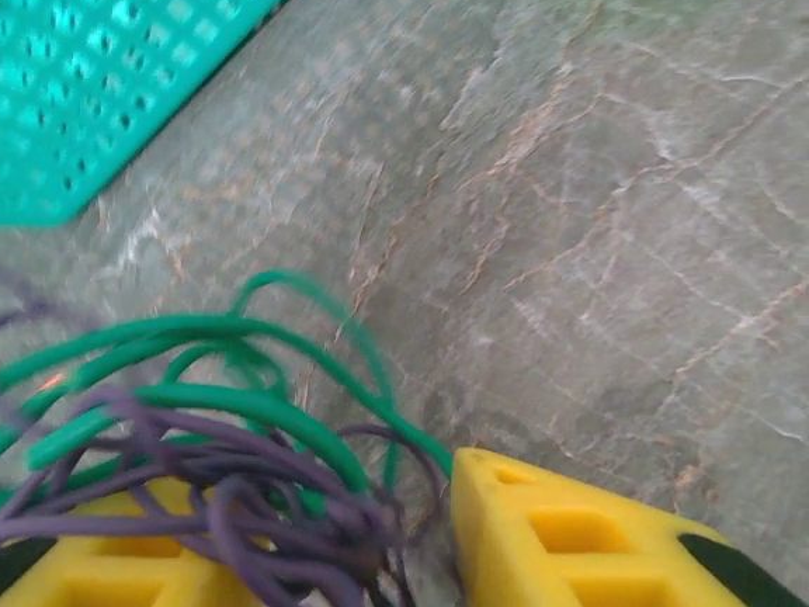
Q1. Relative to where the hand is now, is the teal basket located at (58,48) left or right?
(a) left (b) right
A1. (a)

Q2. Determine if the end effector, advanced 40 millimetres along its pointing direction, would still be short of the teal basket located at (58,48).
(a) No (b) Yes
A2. (b)

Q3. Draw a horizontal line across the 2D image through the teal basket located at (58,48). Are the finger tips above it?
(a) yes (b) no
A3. (b)

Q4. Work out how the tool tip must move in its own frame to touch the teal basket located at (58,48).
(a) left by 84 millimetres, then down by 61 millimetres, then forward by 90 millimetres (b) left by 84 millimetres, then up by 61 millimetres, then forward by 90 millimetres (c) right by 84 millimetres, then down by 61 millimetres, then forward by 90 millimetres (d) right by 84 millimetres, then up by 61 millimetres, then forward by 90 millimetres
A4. (b)

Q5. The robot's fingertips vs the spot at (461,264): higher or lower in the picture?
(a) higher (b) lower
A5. (b)

